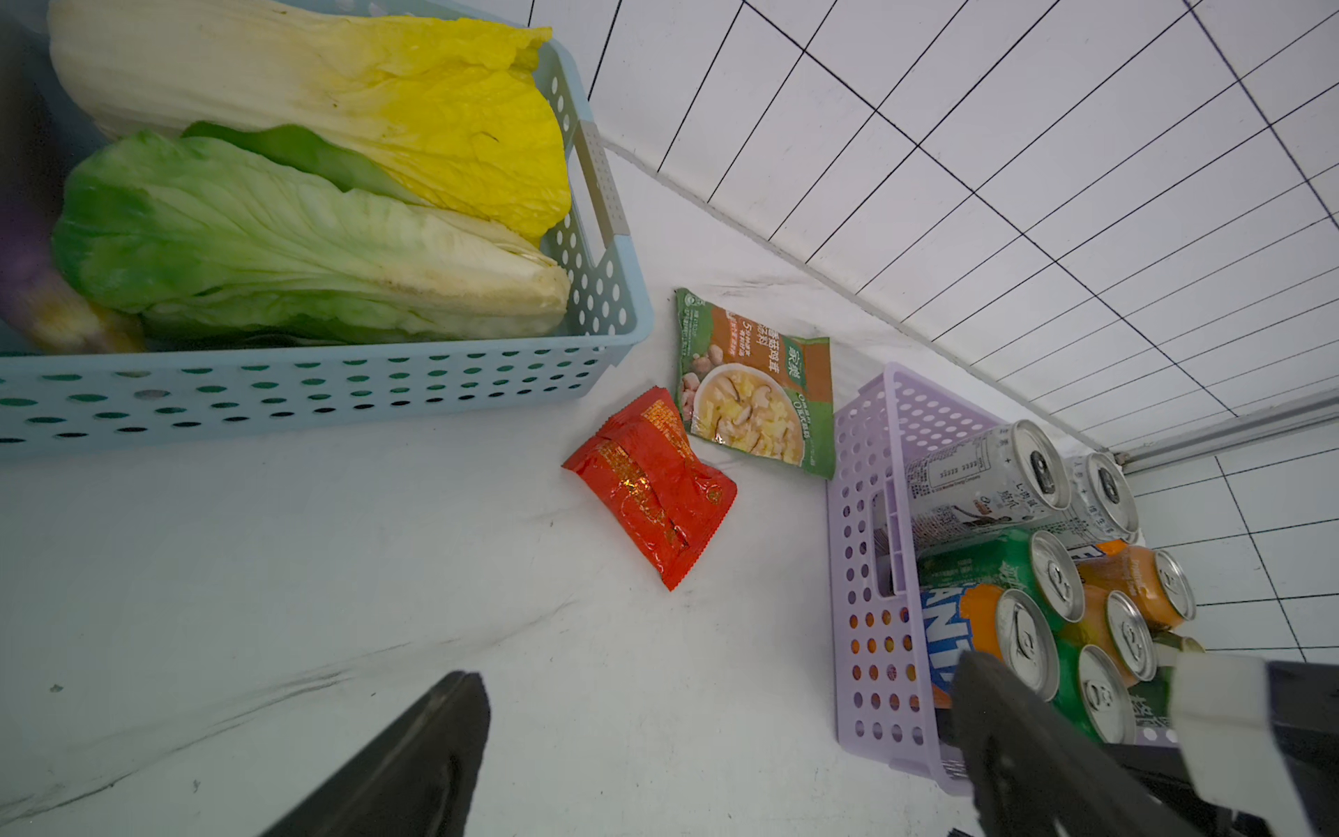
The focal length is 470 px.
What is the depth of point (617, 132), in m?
0.424
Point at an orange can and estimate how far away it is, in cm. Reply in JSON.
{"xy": [1146, 573], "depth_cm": 37.4}
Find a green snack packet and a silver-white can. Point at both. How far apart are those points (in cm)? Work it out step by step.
Green snack packet: pixel (755, 376), depth ≈ 37.9 cm
Silver-white can: pixel (1099, 518), depth ≈ 30.5 cm
Difference across the image ≈ 23.2 cm
Depth difference = 37.9 - 30.5 = 7.4 cm
Distance = √(difference across the image² + depth difference²) = √(23.2² + 7.4²) = 24.4 cm
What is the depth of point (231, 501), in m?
0.206
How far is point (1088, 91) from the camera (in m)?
0.361
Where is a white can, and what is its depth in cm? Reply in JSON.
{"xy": [992, 483], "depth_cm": 27.6}
